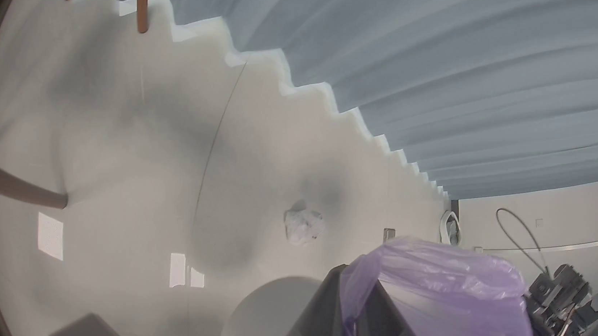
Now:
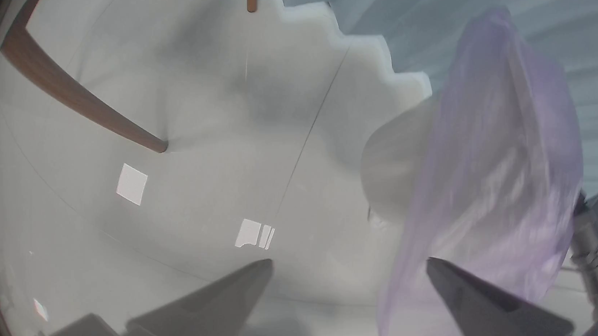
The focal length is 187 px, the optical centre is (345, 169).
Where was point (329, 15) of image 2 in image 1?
[224, 30]
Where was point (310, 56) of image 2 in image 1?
[204, 76]
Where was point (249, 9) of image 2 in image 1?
[140, 30]
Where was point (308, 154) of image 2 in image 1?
[210, 183]
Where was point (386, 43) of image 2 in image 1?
[285, 55]
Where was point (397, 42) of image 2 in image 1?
[294, 55]
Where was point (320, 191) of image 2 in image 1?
[229, 220]
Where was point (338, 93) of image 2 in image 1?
[236, 114]
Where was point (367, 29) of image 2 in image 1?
[263, 43]
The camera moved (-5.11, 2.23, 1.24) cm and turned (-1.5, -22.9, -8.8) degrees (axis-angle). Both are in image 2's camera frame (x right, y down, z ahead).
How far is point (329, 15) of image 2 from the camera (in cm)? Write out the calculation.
Match in image 1: (224, 30)
Lens distortion: too large to triangulate
Estimated depth ≈ 47.6 cm
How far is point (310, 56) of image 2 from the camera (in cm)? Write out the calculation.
Match in image 1: (204, 76)
Lens distortion: too large to triangulate
Estimated depth ≈ 45.5 cm
